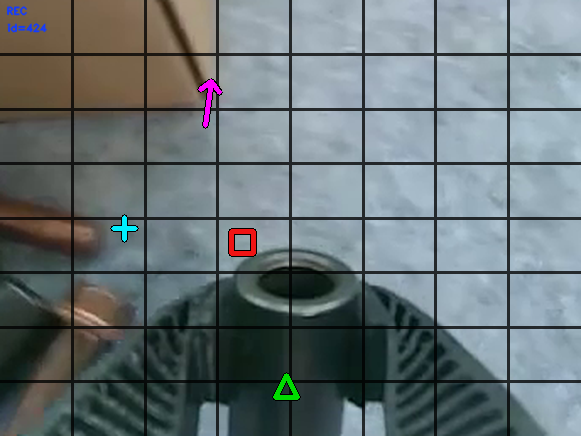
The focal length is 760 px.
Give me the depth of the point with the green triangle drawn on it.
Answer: 115 mm
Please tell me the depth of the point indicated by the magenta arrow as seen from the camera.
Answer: 201 mm
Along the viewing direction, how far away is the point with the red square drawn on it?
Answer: 196 mm
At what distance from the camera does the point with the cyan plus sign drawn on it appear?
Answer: 200 mm
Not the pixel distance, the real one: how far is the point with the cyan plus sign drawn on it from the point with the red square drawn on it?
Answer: 30 mm
